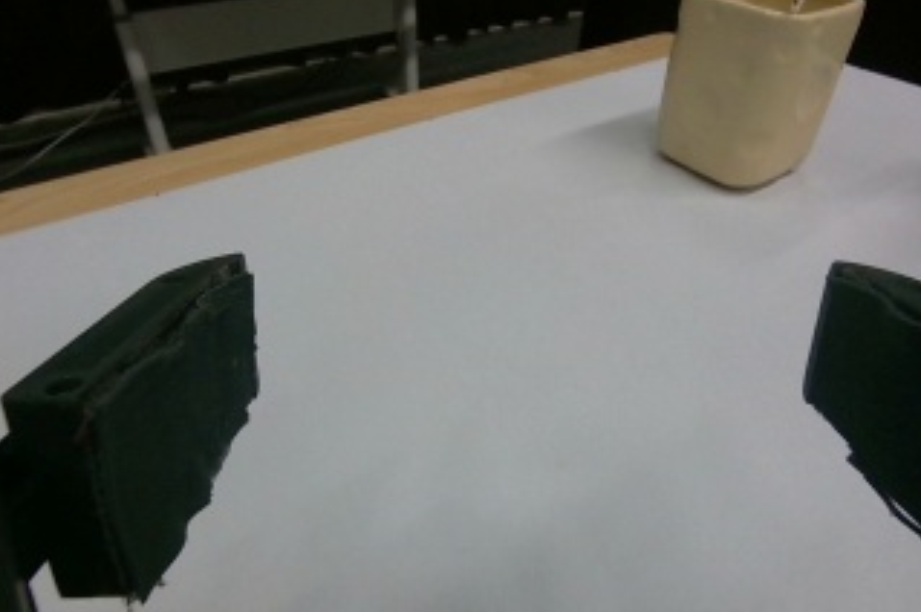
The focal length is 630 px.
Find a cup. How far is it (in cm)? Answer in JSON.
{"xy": [760, 79], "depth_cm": 35.2}
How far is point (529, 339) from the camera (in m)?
0.29
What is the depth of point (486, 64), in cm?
236.6
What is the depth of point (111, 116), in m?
1.91
